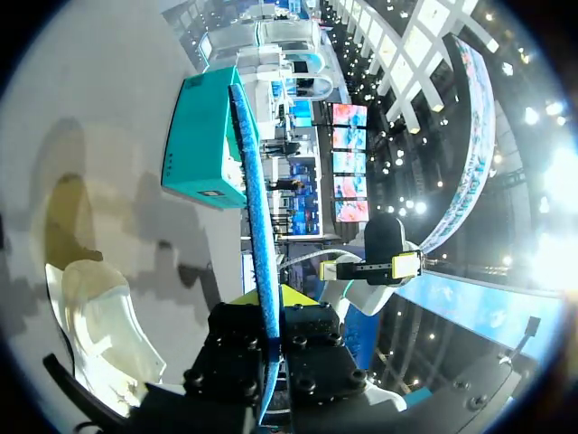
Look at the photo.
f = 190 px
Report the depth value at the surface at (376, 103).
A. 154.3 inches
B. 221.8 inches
B. 221.8 inches
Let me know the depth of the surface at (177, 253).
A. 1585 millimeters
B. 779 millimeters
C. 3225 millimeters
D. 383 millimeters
D. 383 millimeters
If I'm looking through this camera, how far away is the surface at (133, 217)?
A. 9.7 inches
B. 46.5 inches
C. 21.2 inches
A. 9.7 inches
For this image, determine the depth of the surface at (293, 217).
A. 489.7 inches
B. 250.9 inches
B. 250.9 inches
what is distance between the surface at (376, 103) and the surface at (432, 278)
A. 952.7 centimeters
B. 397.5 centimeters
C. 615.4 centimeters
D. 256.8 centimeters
C. 615.4 centimeters
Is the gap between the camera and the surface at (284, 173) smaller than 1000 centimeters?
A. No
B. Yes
B. Yes
